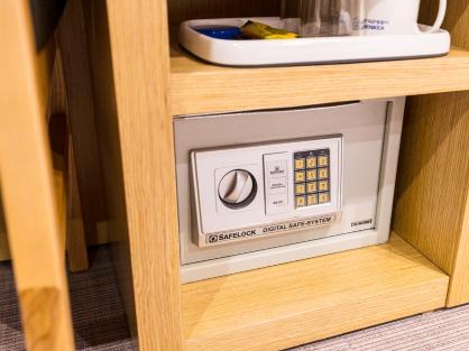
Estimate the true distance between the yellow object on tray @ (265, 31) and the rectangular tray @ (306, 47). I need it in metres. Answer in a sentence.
A string stretched from the yellow object on tray @ (265, 31) to the rectangular tray @ (306, 47) would measure 0.107 m.
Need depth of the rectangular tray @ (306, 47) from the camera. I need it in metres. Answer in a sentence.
Along the camera's viewing axis, the rectangular tray @ (306, 47) is 0.999 m out.
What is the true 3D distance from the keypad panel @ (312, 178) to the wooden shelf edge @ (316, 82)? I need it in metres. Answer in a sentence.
The Euclidean distance from the keypad panel @ (312, 178) to the wooden shelf edge @ (316, 82) measures 0.252 m.
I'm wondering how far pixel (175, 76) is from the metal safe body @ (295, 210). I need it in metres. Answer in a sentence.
The segment joining the metal safe body @ (295, 210) and pixel (175, 76) has a length of 0.366 m.
